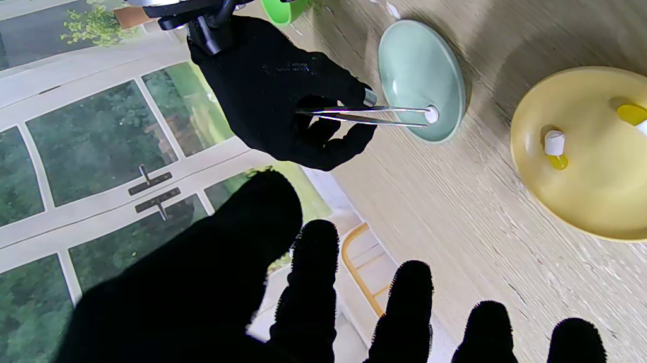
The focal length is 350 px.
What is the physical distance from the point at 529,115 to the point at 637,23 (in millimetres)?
62

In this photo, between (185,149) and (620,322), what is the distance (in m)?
0.715

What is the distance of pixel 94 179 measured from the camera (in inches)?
26.80

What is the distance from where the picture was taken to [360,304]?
58.4 cm

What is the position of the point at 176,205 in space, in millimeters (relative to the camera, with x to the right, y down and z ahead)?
(-278, 47, 677)

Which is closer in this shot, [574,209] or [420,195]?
[574,209]

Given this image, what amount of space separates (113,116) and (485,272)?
75.1 centimetres

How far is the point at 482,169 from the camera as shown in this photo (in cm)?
24.7

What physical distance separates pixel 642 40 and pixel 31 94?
944 millimetres

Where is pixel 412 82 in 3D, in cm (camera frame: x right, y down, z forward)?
(7.0, -7.7, 26.6)

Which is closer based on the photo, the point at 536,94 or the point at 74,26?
the point at 536,94

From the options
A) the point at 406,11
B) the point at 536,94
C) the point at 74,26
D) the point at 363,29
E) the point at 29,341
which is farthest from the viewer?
the point at 74,26

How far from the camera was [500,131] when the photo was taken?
0.717 ft

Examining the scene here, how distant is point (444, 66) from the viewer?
23.3cm

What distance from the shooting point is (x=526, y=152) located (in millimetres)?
201

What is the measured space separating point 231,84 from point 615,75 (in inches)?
8.59

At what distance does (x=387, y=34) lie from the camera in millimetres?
261

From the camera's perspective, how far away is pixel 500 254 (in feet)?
0.880

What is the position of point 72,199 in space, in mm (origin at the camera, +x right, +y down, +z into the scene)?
(-459, 34, 663)

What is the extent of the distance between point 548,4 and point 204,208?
0.634 meters

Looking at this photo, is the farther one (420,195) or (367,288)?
(367,288)

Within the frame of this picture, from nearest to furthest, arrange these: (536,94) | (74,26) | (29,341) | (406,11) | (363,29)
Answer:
(536,94), (406,11), (363,29), (29,341), (74,26)

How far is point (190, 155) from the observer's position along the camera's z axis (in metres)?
0.716
